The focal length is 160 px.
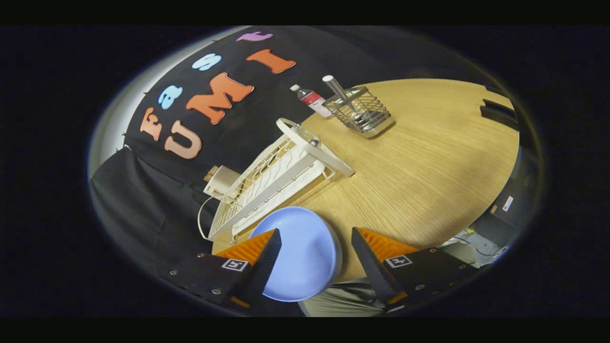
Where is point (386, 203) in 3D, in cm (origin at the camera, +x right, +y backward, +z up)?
(8.4, -15.1, -3.2)

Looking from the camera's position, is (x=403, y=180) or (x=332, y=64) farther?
(x=332, y=64)

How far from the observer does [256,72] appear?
593 mm

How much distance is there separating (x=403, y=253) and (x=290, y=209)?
0.568 ft

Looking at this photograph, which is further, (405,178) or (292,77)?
(292,77)

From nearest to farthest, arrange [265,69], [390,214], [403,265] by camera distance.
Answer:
[403,265], [390,214], [265,69]

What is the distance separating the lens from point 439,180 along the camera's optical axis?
11.7cm

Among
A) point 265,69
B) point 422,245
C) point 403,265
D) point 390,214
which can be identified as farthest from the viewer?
point 265,69

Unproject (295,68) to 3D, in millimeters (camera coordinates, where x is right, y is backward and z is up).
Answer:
(-65, -615, 650)

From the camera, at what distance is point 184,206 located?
847mm

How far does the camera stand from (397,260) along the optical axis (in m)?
0.067

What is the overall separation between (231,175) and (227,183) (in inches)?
3.50

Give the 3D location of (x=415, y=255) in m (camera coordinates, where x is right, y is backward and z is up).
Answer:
(0.067, -0.068, -0.055)

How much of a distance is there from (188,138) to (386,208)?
1.049 metres

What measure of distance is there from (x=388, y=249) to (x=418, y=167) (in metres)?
0.112

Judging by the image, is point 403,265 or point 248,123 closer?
point 403,265

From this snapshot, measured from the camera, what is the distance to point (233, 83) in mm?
604

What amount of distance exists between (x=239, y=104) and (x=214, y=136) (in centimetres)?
26.4

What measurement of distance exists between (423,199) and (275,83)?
840 mm

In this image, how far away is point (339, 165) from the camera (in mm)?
207

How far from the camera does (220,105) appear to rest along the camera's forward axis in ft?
2.189

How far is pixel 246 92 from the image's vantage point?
65.4 cm

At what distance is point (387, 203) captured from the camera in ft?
0.496
